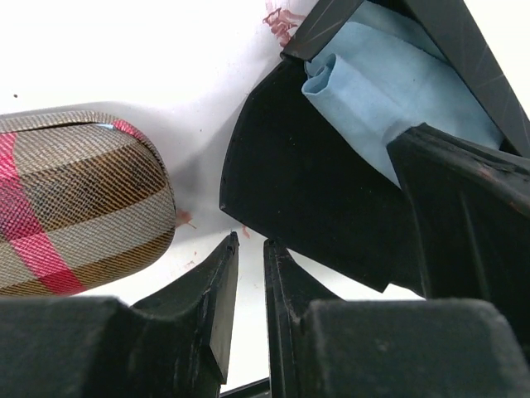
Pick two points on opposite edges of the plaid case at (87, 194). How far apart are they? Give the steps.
Real size ~ 6.2 cm
Edge pixels: (87, 111), (87, 288)
Apparent size = 288 - 111 = 177 px
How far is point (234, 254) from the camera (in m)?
0.129
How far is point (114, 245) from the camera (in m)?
0.109
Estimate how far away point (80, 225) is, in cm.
9.8
